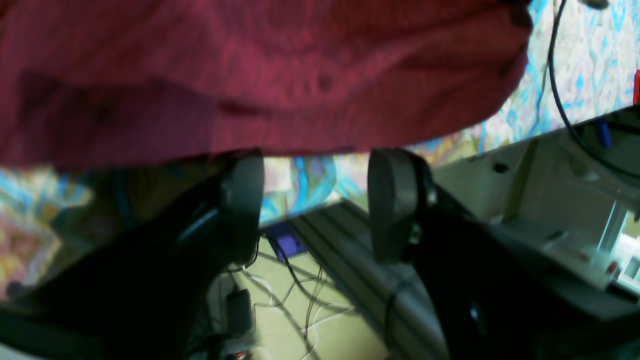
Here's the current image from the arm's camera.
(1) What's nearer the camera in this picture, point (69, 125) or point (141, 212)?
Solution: point (69, 125)
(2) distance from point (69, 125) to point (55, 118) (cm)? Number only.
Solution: 0.4
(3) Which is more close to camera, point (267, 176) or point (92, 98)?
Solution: point (92, 98)
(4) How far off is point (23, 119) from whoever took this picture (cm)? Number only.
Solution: 8.8
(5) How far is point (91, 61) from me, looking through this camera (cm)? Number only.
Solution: 9.2
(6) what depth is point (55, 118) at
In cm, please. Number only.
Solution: 9.2
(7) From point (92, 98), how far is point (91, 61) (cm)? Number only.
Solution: 1.2
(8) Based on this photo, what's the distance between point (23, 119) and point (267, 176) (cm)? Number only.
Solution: 8.8
